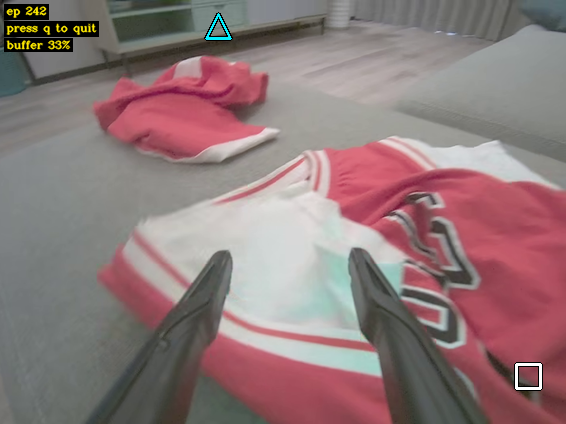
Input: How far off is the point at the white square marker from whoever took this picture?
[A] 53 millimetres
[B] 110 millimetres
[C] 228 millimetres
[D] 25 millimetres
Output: [B] 110 millimetres
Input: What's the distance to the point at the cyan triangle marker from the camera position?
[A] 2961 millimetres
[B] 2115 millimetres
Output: [B] 2115 millimetres
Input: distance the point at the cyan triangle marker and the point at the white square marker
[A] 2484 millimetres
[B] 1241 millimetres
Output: [A] 2484 millimetres
